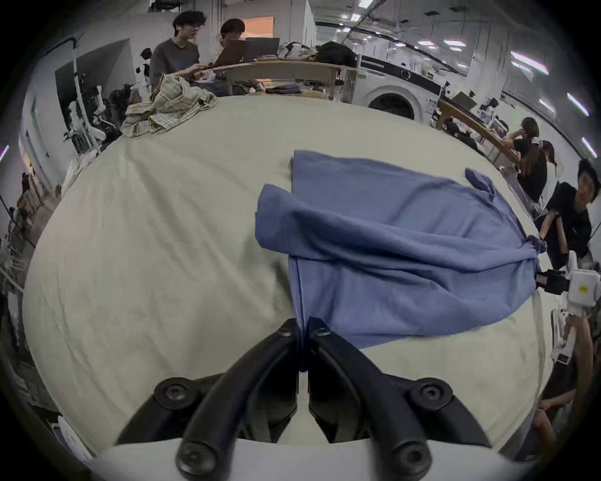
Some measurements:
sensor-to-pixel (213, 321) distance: 12.9 cm.
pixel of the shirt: (407, 254)
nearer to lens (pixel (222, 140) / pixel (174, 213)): Pixel (174, 213).
